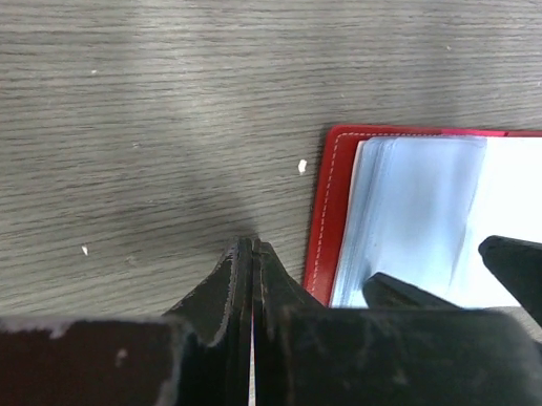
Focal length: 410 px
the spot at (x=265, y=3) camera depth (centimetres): 12.9
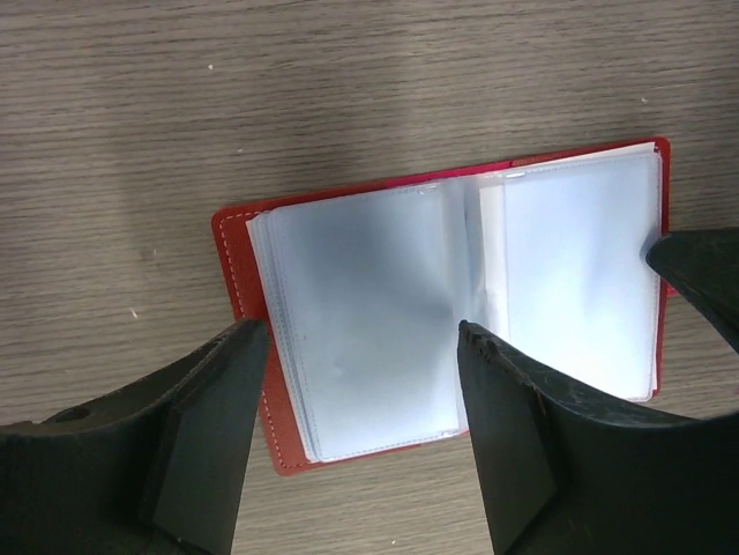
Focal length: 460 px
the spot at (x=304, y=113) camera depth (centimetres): 14.5
